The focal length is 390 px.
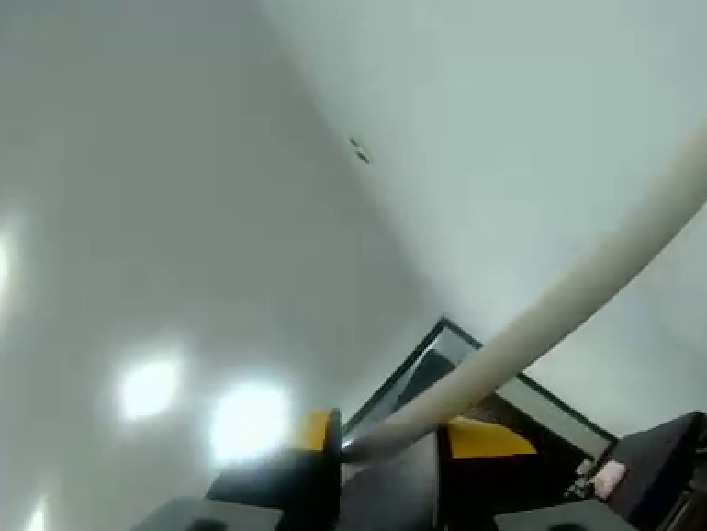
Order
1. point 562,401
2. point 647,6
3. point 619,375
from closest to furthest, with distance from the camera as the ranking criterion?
1. point 647,6
2. point 619,375
3. point 562,401

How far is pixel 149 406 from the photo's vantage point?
5.336 ft

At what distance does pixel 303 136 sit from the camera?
1.525m

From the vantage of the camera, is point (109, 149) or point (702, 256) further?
point (109, 149)

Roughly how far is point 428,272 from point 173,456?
1836mm

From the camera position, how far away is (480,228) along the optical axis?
1271mm

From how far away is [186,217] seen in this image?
4.510 feet

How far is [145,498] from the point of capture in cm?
184.9

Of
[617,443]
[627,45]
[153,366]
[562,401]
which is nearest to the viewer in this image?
[627,45]

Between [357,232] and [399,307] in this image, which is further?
[399,307]

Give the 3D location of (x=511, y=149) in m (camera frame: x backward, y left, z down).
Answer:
(-0.823, -0.367, -0.268)

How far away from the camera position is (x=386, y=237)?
2.119 meters

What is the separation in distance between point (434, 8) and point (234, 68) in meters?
0.840

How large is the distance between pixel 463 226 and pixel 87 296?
1460 millimetres

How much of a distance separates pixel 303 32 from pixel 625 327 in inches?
55.13

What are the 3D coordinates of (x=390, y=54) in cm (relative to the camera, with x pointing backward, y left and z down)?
(-87.6, -8.6, -53.4)

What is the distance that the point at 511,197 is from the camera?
977 millimetres

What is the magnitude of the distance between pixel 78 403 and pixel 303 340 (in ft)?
4.090

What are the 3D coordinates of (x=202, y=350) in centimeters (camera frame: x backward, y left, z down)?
(-168.9, 70.4, 40.0)

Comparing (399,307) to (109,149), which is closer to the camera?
(109,149)

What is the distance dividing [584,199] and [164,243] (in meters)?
1.388

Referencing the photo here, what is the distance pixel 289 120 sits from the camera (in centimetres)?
144.7

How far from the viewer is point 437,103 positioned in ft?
2.951
